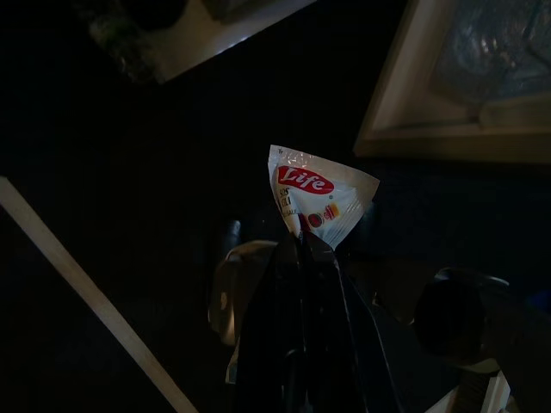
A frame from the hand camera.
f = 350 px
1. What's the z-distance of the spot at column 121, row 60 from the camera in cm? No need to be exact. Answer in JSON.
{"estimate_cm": 48}
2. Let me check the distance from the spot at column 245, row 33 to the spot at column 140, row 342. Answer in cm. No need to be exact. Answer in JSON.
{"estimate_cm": 54}
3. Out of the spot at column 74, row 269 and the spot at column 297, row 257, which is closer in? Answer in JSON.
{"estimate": "spot at column 297, row 257"}
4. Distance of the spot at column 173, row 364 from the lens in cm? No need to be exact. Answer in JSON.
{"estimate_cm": 61}
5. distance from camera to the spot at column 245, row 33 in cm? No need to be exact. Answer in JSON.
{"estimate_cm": 54}
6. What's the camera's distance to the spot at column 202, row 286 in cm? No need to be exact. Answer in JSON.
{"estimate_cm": 60}
